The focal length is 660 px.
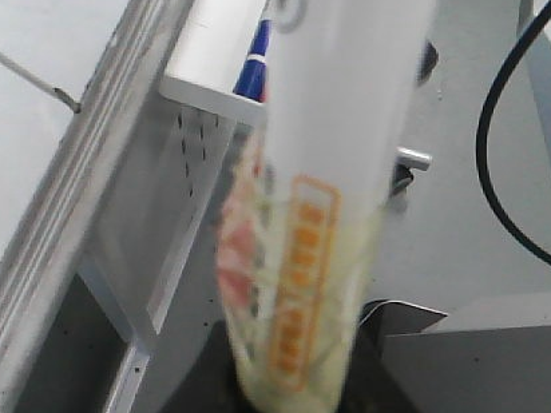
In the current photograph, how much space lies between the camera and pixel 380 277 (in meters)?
1.072

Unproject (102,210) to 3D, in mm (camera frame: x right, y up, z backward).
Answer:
(-56, -1, -214)

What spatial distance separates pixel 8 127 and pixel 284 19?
6.56 inches

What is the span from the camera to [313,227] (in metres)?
0.068

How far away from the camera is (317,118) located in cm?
6.2

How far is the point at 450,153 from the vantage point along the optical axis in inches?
46.17

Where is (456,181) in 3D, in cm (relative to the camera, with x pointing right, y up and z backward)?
(31.8, 4.5, -115.0)

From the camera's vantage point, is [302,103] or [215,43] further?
[215,43]

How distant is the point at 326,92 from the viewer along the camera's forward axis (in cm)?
6.1

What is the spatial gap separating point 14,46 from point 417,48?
178 millimetres

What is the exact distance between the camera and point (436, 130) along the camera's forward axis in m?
1.189

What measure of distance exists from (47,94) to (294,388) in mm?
162

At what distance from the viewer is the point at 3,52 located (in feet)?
0.674

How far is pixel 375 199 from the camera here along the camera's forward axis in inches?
2.70

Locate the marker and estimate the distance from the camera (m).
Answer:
[328,157], 0.064 m

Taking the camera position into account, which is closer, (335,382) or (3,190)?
(335,382)

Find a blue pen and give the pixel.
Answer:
(250,64)

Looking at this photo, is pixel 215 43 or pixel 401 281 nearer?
pixel 215 43

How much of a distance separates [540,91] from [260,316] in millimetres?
352
